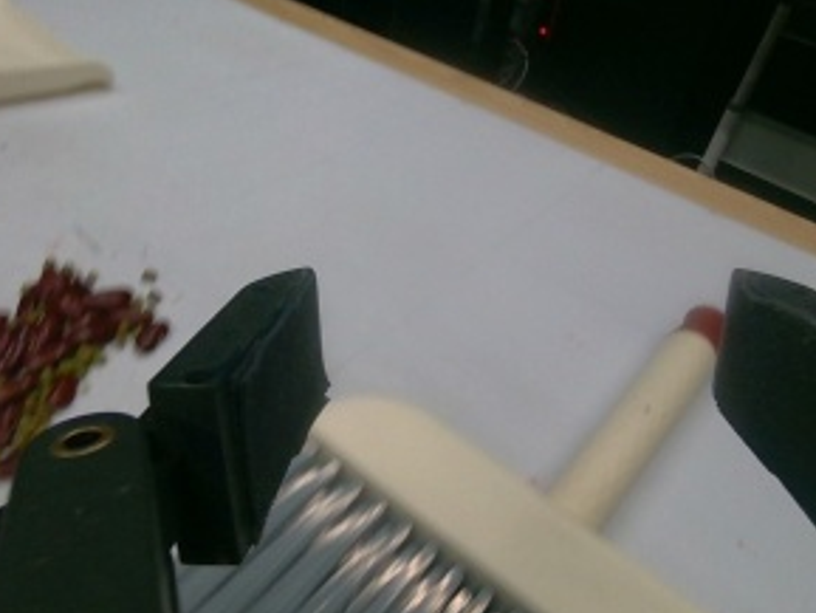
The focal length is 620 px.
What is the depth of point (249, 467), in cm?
7.0
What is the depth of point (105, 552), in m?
0.051
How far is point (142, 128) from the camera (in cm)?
35.1
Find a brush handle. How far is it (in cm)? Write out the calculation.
Position in the image: (605, 467)
Edge pixels: (622, 397), (667, 430)
Span in pixels = √((667 − 622)² + (430 − 397)²) = 56 px
Real span ≈ 2.2 cm
Distance = focal length × real span ÷ span in pixels = 620 × 2.2 ÷ 56 = 24.4 cm
